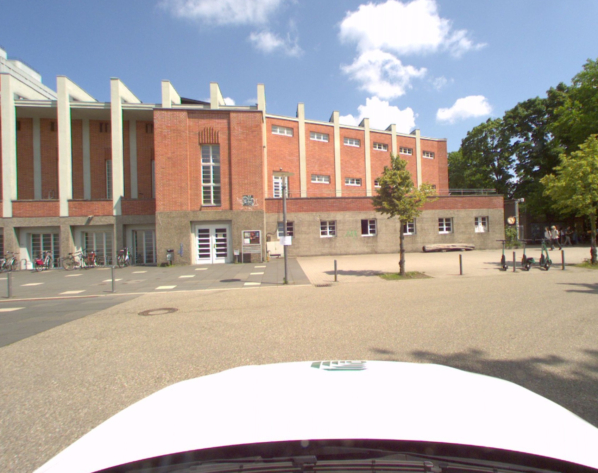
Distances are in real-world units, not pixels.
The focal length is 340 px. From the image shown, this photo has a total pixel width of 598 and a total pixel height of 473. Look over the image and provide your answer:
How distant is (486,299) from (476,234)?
19499 mm

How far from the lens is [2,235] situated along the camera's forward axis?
74.6 ft

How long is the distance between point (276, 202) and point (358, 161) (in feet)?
30.7

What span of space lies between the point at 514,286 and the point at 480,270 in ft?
15.2

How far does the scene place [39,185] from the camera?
80.4 ft

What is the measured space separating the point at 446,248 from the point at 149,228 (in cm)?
2022

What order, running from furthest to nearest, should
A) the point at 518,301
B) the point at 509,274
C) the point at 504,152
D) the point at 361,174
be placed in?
the point at 504,152, the point at 361,174, the point at 509,274, the point at 518,301

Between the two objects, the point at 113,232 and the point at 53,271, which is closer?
the point at 53,271

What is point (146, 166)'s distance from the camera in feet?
81.5

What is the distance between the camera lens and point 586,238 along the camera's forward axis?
1194 inches

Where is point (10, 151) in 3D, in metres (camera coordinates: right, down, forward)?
(-16.80, -4.97, 22.02)

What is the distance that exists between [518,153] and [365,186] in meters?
19.2

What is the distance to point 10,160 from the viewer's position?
72.3ft

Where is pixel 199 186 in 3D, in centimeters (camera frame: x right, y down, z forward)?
(-568, -287, 2068)

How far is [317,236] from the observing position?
2382cm

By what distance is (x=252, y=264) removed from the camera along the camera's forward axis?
63.1 ft

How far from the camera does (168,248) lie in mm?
20390

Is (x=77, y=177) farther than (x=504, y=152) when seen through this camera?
No

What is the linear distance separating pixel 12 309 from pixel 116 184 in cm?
1404

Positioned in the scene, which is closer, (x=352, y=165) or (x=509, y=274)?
(x=509, y=274)

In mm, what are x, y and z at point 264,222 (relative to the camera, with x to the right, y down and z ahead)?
(-1939, -850, 20724)

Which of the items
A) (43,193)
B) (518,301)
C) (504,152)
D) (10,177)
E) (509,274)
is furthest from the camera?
(504,152)

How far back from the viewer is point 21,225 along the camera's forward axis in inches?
865
